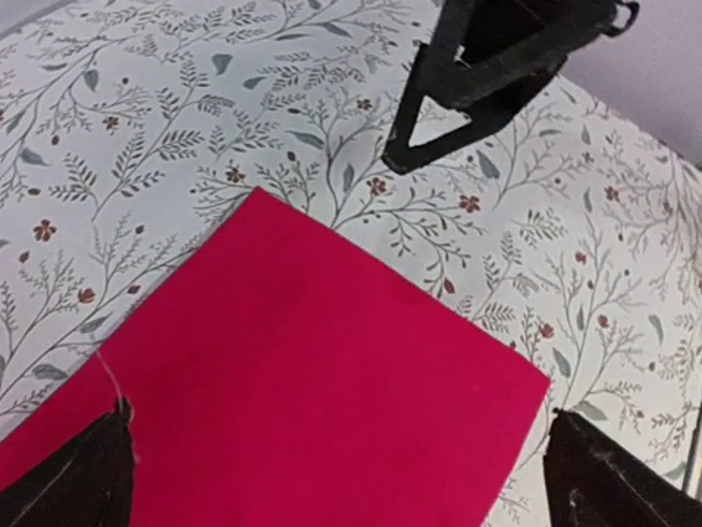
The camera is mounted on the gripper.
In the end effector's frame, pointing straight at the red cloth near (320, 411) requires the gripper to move down.
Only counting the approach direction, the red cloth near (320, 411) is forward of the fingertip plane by 115 mm.
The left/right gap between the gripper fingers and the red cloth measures 10 mm left.
